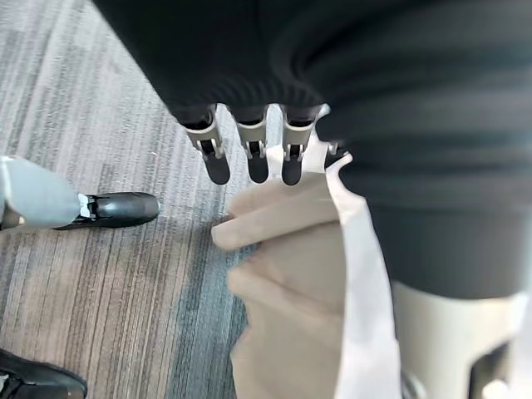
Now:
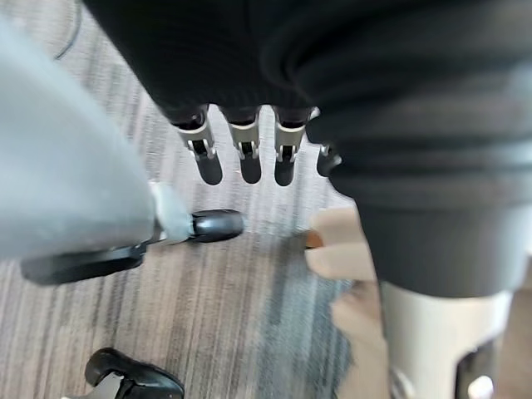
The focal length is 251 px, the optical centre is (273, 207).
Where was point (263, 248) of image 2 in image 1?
[180, 233]
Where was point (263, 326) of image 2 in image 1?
[179, 312]
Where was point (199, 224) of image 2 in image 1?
[101, 207]
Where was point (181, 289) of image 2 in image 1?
[83, 278]
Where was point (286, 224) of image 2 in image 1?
[206, 209]
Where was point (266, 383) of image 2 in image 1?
[181, 371]
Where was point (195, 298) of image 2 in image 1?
[100, 288]
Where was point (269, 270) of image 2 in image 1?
[187, 256]
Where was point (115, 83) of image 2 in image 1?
[10, 50]
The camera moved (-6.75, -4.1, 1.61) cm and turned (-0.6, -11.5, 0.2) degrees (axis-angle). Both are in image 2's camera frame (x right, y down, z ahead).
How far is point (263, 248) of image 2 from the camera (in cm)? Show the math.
Match in image 1: (180, 233)
Lens distortion: small
Without the rotation = (180, 233) rotated by (0.6, 11.5, -0.2) degrees = (234, 229)
Parallax in x = 234 - 263 = -29 px
Pixels from centre = 234 - 273 = -39 px
Depth = (focal length × move right - pixels from centre × move ahead) / parallax = (251 × (-6.75) - (-39) × 1.61) / (-29) = (-1694.25 - (-62.79)) / (-29) = -1631.46 / (-29) = 56.3 cm
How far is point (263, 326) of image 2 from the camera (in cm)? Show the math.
Match in image 1: (179, 312)
Lens distortion: small
Without the rotation = (179, 312) rotated by (0.6, 11.5, -0.2) degrees = (234, 304)
Parallax in x = 234 - 263 = -29 px
Pixels from centre = 234 - 273 = -39 px
Depth = (focal length × move right - pixels from centre × move ahead) / parallax = (251 × (-6.75) - (-39) × 1.61) / (-29) = (-1694.25 - (-62.79)) / (-29) = -1631.46 / (-29) = 56.3 cm
